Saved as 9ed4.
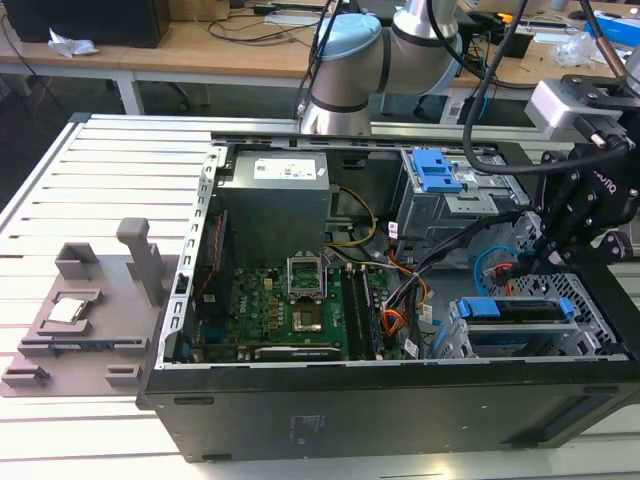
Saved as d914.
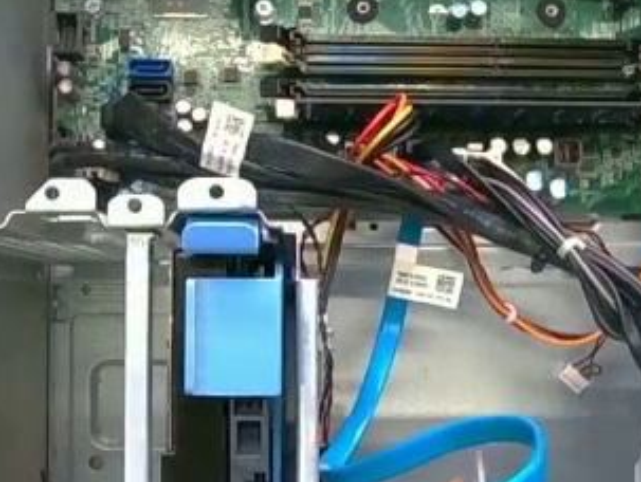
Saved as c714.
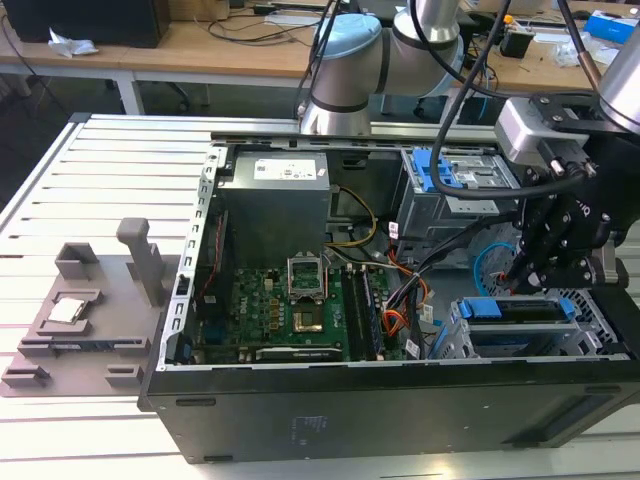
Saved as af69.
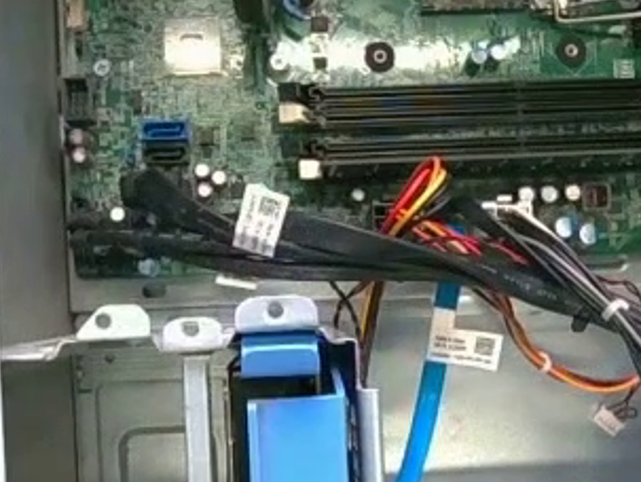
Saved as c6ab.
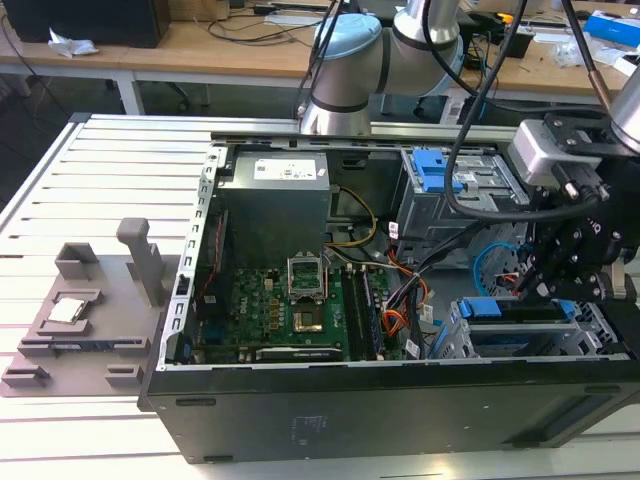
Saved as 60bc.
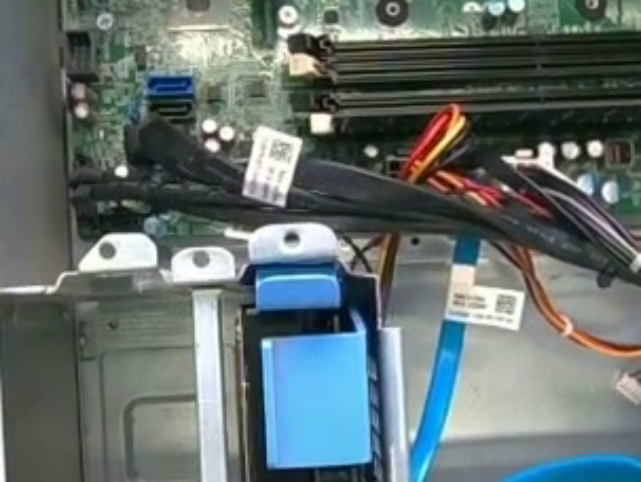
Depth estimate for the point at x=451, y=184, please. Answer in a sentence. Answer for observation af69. Seen from the camera, the point at x=451, y=184 lies at a depth of 31.8 cm.
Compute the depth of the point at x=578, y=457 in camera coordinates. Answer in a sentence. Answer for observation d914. The point at x=578, y=457 has a depth from the camera of 34.0 cm.
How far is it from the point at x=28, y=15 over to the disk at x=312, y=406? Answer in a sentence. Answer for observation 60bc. Measured point to point, the point at x=28, y=15 and the disk at x=312, y=406 are 16.1 cm apart.
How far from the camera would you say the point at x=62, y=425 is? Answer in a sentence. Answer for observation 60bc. Measured from the camera, the point at x=62, y=425 is 28.5 cm away.
